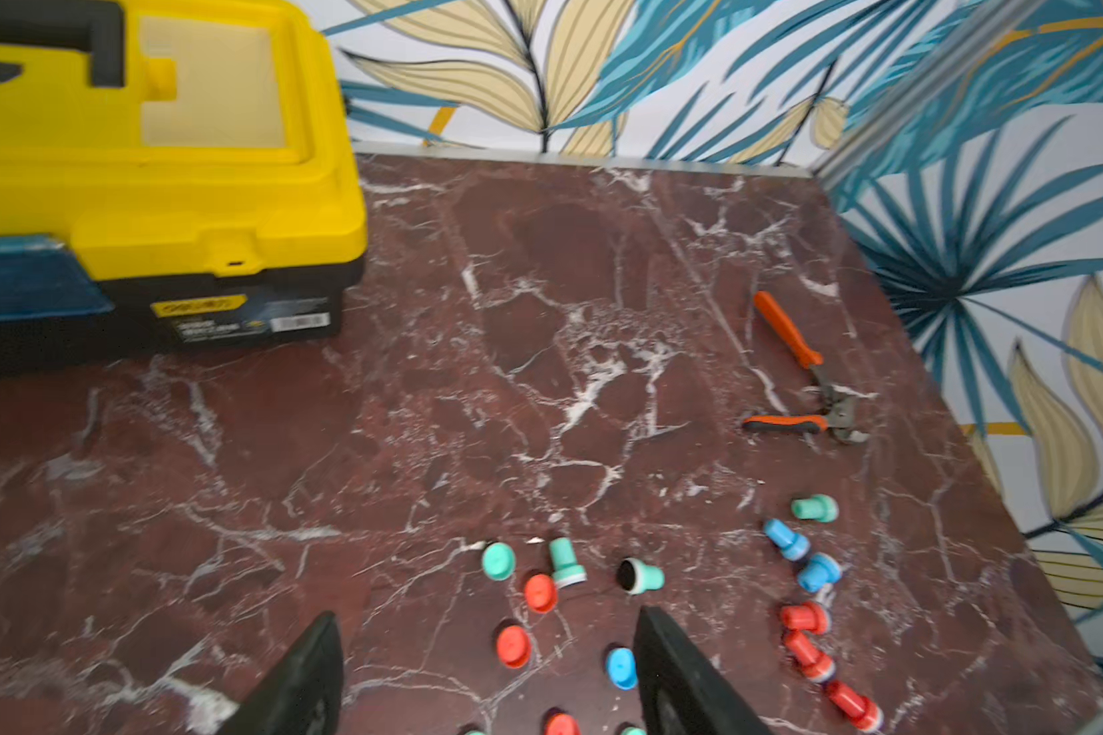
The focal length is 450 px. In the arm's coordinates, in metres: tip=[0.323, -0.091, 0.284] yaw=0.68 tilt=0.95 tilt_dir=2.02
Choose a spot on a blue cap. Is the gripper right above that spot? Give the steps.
Blue cap: at (617, 665)
Where the gripper would land: (378, 611)
Offset right in the picture: about 0.194 m
Offset up in the picture: about -0.039 m
Picture right, in the arm's axes = (cos(yaw), sin(yaw)) = (cos(0.68), sin(0.68)) = (0.778, 0.629)
Picture up, in the arm's axes = (-sin(yaw), cos(yaw)) = (-0.629, 0.778)
Move = offset right * picture right + offset up * picture up = 0.194 * (0.778, 0.629) + (-0.039) * (-0.629, 0.778) = (0.175, 0.092) m
Goal = tip + move = (0.323, -0.091) + (0.175, 0.092) = (0.498, 0.001) m
Distance to move = sqrt(0.175^2 + 0.092^2) = 0.198 m
Lined up (within 0.02 m)? 0.198 >= 0.02, so no
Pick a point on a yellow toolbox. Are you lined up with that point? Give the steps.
Yellow toolbox: at (106, 196)
Where the gripper would land: (378, 611)
Offset right in the picture: about -0.160 m
Offset up in the picture: about 0.172 m
Picture right, in the arm's axes = (cos(yaw), sin(yaw)) = (cos(0.68), sin(0.68)) = (0.778, 0.629)
Picture up, in the arm's axes = (-sin(yaw), cos(yaw)) = (-0.629, 0.778)
Move = offset right * picture right + offset up * picture up = -0.160 * (0.778, 0.629) + 0.172 * (-0.629, 0.778) = (-0.233, 0.033) m
Goal = tip + move = (0.323, -0.091) + (-0.233, 0.033) = (0.090, -0.058) m
Distance to move = sqrt((-0.233)^2 + 0.033^2) = 0.235 m
Lined up (within 0.02 m)? 0.235 >= 0.02, so no
